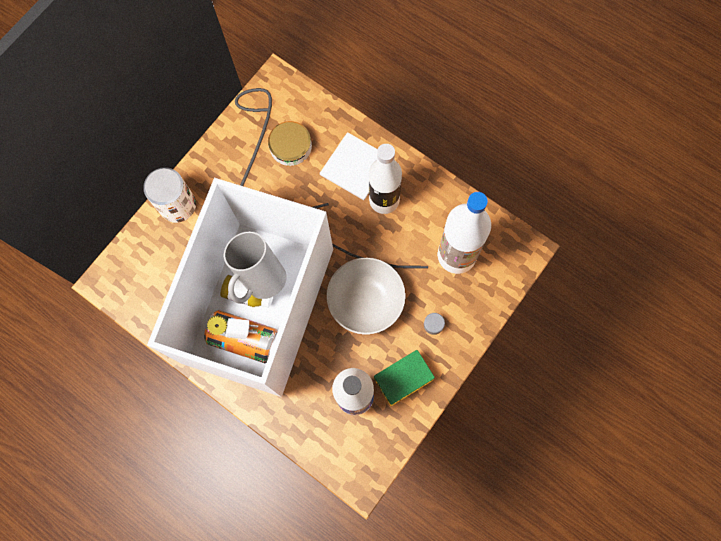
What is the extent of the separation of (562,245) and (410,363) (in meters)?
1.021

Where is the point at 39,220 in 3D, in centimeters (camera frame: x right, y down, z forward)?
(-65.9, -10.3, 152.4)

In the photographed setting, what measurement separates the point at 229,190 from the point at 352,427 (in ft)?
1.580

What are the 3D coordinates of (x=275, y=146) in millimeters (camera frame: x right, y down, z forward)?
(-168, -246, 1471)

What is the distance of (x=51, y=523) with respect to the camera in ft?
6.661

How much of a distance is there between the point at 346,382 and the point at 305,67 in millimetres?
1450

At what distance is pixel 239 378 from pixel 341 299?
0.269m

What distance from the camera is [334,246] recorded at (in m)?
1.447

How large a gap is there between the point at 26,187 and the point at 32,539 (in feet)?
3.610

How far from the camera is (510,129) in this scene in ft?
7.558

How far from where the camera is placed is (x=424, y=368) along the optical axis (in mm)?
1350

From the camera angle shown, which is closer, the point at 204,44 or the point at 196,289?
the point at 196,289

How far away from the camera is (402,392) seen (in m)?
1.339

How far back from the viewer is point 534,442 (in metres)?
2.060

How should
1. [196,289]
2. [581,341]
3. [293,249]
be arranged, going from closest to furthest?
[196,289]
[293,249]
[581,341]

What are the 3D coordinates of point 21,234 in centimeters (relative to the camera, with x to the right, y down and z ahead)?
(-68.5, -7.2, 150.3)

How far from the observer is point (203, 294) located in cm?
136.9

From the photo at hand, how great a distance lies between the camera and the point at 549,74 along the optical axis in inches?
92.49

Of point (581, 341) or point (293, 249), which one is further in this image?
point (581, 341)

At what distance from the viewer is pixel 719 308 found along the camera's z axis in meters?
2.147

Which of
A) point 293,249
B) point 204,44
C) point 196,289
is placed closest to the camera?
point 196,289

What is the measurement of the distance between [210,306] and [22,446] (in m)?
1.027
